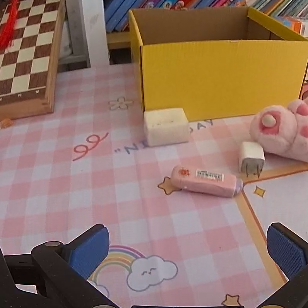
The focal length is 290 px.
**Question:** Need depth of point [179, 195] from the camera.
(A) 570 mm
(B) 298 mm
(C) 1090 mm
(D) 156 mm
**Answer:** B

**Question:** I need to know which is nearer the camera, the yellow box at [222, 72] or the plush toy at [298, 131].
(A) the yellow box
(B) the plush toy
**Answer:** B

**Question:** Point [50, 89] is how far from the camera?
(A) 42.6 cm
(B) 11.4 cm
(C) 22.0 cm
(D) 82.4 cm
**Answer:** A

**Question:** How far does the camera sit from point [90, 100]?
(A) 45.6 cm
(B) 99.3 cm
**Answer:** A

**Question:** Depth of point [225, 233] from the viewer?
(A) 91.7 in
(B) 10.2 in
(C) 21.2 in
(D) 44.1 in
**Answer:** B

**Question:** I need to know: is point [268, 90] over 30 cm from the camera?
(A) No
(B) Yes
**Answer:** B

